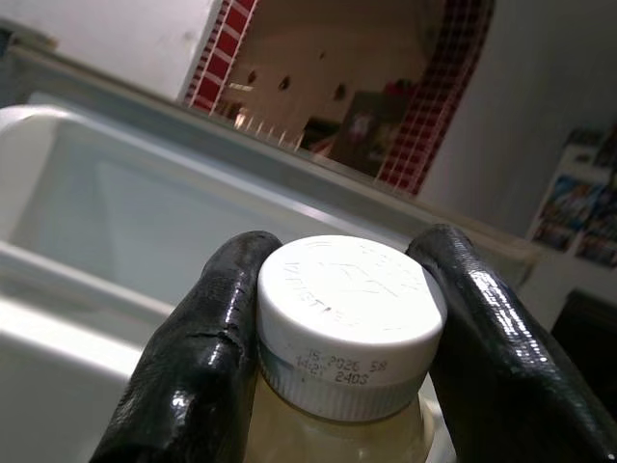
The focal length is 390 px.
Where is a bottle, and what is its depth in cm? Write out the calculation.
Pixel: (352, 311)
Edge pixels: (260, 346), (431, 359)
Apparent size = sqrt((431 - 260)^2 + (359 - 346)^2) = 171 px
True size ≈ 3.0 cm
Distance from the camera = focal length * true size / apparent size = 390 * 3.0 / 171 = 6.8 cm
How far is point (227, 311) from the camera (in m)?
0.07
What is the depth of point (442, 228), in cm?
9.1
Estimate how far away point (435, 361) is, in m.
0.08
